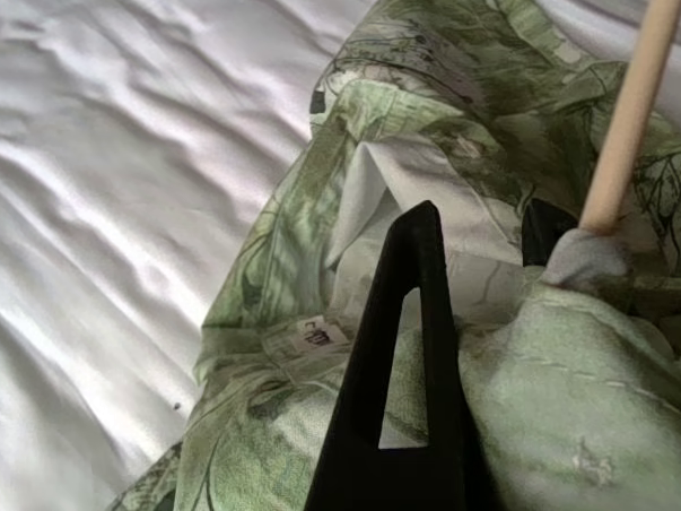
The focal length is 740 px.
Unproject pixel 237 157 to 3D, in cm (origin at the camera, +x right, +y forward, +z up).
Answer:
(-5.7, 42.6, 5.6)

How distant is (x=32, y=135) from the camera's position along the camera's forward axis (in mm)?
432

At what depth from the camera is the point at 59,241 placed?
39.9 centimetres

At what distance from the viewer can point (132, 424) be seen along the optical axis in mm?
356

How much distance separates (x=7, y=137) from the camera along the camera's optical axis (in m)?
0.43

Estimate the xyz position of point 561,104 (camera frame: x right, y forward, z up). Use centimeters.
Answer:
(13.2, 42.0, 8.9)

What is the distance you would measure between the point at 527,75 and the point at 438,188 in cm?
21.9

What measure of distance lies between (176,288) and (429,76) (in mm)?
168

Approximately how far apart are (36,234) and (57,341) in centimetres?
6.3

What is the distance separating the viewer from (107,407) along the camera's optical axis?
360mm

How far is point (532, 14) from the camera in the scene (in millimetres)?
463

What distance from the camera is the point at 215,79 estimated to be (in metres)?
0.45

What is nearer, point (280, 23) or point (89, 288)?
point (89, 288)

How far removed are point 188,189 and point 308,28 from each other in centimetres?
13.7

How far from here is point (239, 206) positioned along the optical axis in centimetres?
40.8

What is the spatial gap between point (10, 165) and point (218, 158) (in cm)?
11.2

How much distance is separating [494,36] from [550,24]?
42 millimetres

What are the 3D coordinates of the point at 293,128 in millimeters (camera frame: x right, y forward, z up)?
(-26, 434, 74)

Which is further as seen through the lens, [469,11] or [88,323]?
[469,11]

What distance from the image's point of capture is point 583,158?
0.40 metres
